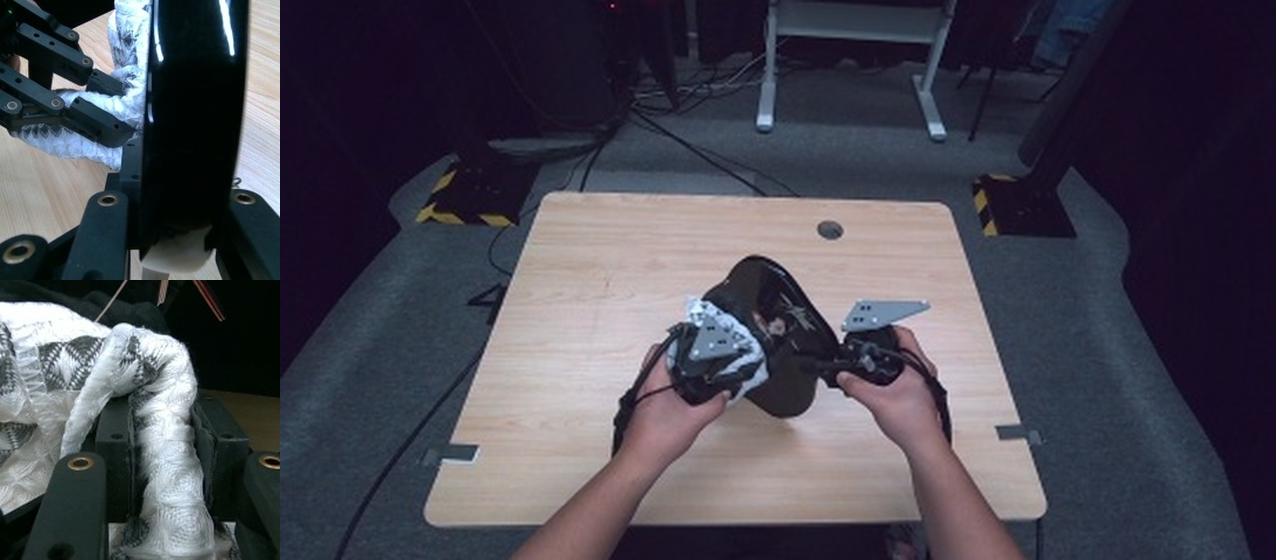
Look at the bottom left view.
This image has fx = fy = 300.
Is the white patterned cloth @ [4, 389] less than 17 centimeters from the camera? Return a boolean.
True
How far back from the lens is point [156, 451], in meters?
0.089
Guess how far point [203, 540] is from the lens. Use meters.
0.076
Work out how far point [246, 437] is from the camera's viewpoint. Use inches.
3.1
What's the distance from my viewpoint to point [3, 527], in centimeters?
6.1
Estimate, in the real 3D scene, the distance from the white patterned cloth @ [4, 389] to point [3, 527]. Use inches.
1.8
